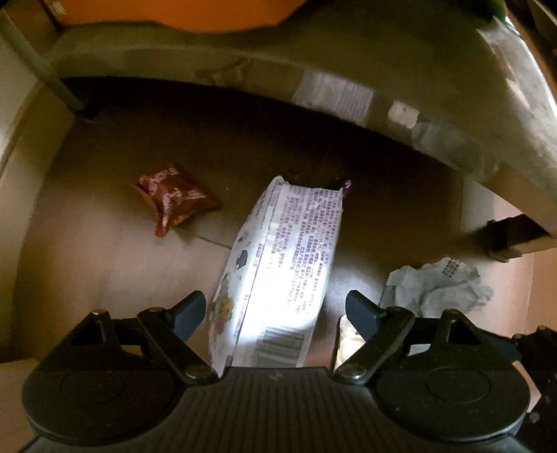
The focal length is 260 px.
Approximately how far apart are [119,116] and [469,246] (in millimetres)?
355

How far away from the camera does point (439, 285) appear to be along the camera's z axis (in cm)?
17.2

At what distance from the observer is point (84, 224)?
0.602 feet

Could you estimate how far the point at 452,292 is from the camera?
162 millimetres

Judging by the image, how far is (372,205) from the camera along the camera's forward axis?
193mm

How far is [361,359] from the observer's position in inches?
2.48

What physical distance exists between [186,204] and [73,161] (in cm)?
15.3

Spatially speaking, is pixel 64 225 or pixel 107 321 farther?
pixel 64 225

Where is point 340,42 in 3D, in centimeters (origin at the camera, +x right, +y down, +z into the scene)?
(2.7, -7.9, 8.5)

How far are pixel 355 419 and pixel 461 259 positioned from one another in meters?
0.208

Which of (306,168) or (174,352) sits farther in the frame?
(306,168)

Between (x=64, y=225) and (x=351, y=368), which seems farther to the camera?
(x=64, y=225)

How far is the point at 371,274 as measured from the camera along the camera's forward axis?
0.607ft

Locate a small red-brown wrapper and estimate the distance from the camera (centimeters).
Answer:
[173, 198], 15.2 centimeters

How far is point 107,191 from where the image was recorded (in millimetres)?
189

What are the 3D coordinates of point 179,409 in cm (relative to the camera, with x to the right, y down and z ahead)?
(-2.2, 4.1, 4.7)

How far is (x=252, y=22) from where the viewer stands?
7.7 centimetres

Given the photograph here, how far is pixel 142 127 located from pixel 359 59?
0.193 meters
